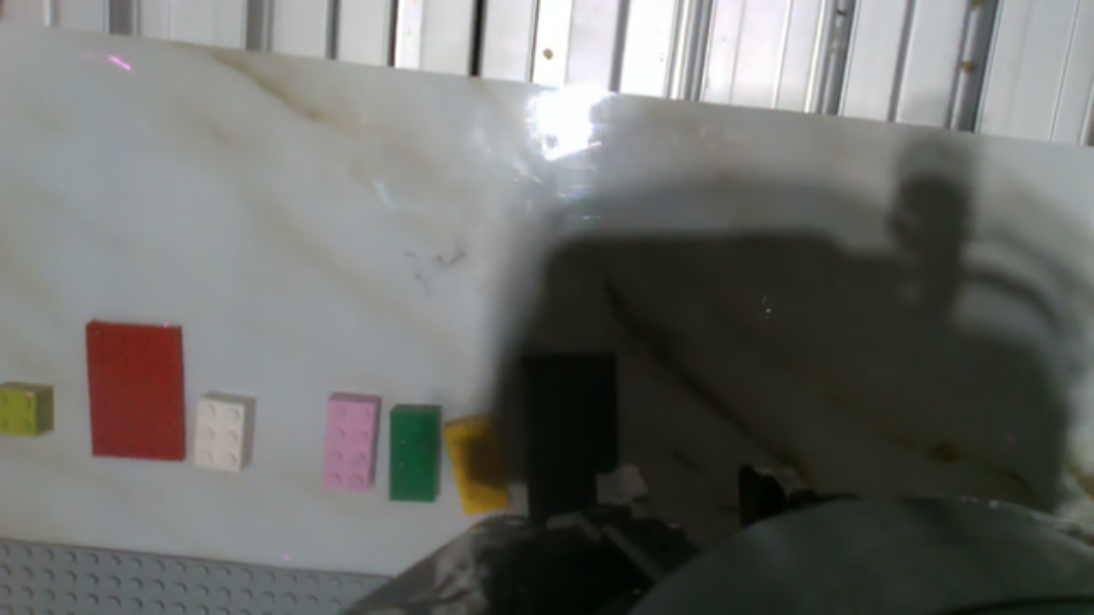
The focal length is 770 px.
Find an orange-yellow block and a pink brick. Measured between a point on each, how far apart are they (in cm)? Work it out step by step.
Orange-yellow block: at (469, 433), depth ≈ 26.6 cm
Pink brick: at (351, 409), depth ≈ 26.1 cm
Offset in the image plane ≈ 4.0 cm
Depth offset = 26.6 - 26.1 = 0.5 cm
Total distance = √(offset in the image plane² + depth offset²) = √(4.0² + 0.5²) = 4.0 cm
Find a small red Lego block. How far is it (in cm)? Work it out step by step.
Position in the image: (134, 351)
Edge pixels: (135, 325), (135, 456)
Size in the image = 456 - 325 = 131 px
Actual size ≈ 4.6 cm
Depth = focal length × actual size / size in the image = 770 × 4.6 / 131 = 27.0 cm
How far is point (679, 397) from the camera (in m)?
0.27
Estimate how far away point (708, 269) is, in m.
0.26
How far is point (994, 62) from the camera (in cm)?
24.9
